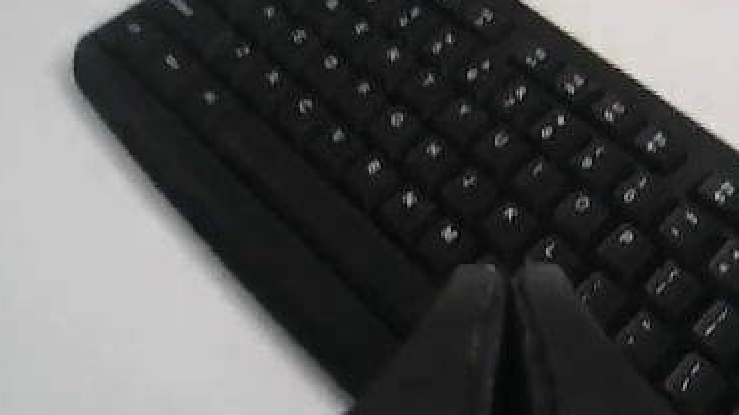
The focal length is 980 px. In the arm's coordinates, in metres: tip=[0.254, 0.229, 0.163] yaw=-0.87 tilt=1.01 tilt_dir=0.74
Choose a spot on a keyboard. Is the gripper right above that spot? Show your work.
Keyboard: pixel (356, 114)
Going straight down, the gripper lands: below the image
Offset right in the image: about -0.054 m
Offset up in the image: about 0.164 m
Image right, in the arm's axes = (cos(yaw), sin(yaw)) = (cos(-0.87), sin(-0.87)) = (0.645, -0.764)
Image up, in the arm's axes = (-sin(yaw), cos(yaw)) = (0.764, 0.645)
Move = offset right * image right + offset up * image up = -0.054 * (0.645, -0.764) + 0.164 * (0.764, 0.645) = (0.090, 0.147) m
Goal = tip + move = (0.254, 0.229) + (0.090, 0.147) = (0.344, 0.376) m
Distance to move = sqrt(0.090^2 + 0.147^2) = 0.172 m
Lined up (within 0.02 m)? 0.172 >= 0.02, so no
